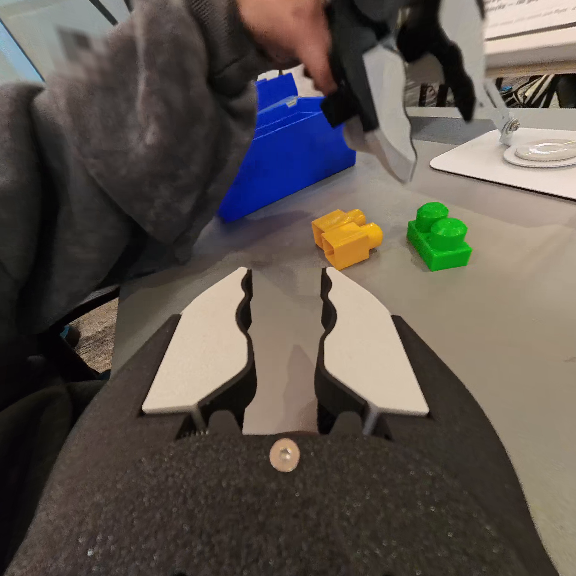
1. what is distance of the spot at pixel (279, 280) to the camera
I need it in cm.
27.3 centimetres.
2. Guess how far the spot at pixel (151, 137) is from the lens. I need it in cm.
19.1 centimetres.
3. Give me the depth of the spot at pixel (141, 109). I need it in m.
0.183 metres.
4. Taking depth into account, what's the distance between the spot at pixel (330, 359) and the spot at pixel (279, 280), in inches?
7.9 inches.
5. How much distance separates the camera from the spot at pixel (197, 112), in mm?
190 millimetres.
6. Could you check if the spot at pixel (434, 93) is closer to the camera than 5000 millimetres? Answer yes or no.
Yes.
